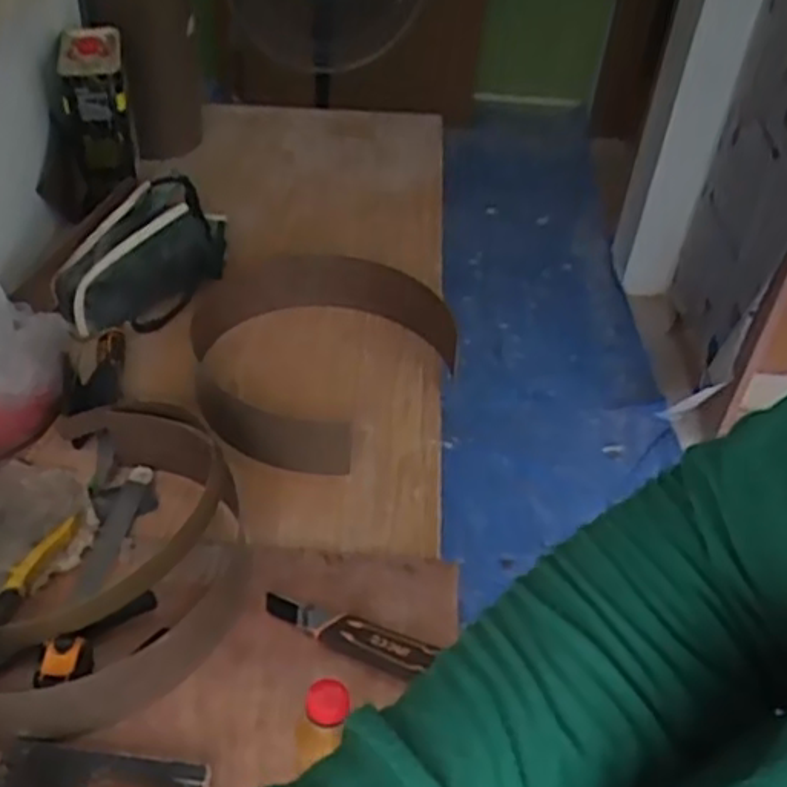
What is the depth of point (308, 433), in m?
1.082
